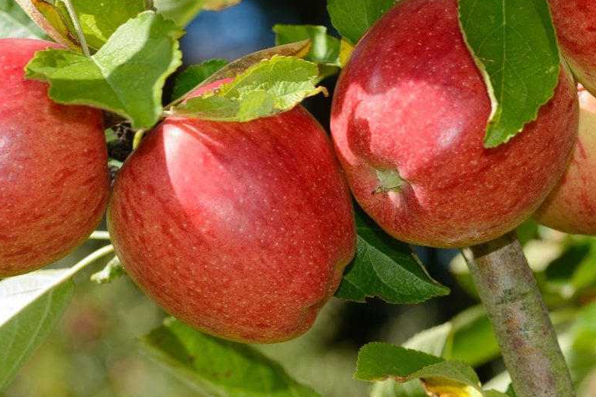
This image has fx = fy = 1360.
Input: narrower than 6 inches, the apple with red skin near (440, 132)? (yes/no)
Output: yes
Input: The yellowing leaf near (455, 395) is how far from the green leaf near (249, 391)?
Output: 4.3 inches or so.
